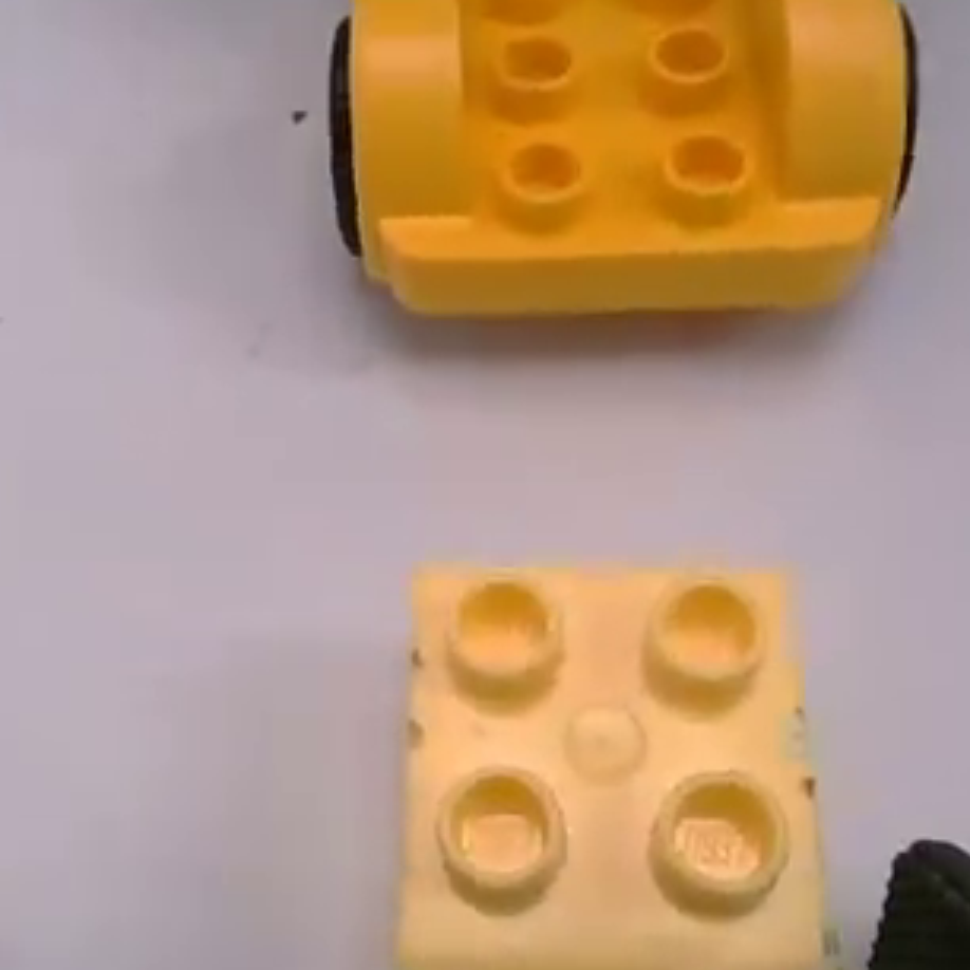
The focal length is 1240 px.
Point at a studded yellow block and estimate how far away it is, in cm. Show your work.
Position in the image: (616, 958)
Endpoints: (405, 888), (823, 895)
Size in pixels = sqrt((823 - 405)**2 + (895 - 888)**2) = 418 px
True size ~ 3.1 cm
Distance from the camera = focal length * true size / size in pixels = 1240 * 3.1 / 418 = 9.2 cm
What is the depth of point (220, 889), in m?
0.114
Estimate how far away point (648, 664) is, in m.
0.099
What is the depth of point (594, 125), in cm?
13.2
